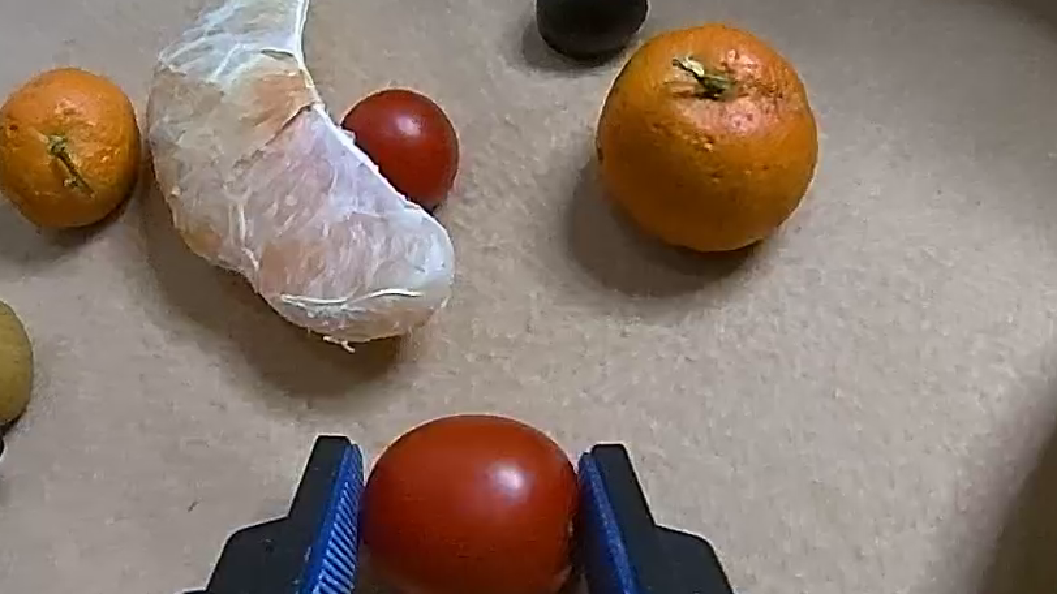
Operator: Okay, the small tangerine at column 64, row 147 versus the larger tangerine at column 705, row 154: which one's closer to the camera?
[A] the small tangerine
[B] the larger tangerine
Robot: [B] the larger tangerine
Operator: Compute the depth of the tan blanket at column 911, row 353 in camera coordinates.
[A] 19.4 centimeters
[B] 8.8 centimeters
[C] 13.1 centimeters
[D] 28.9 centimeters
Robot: [C] 13.1 centimeters
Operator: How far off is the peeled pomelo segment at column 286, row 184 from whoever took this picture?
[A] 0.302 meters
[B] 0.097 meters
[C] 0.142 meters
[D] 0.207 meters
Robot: [C] 0.142 meters
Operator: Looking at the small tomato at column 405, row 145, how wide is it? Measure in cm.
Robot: 1.7 centimeters
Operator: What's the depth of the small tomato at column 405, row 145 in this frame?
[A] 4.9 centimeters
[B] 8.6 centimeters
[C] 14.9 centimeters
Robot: [C] 14.9 centimeters
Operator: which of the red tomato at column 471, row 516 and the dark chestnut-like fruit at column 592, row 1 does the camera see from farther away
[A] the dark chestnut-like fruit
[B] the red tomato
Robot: [A] the dark chestnut-like fruit
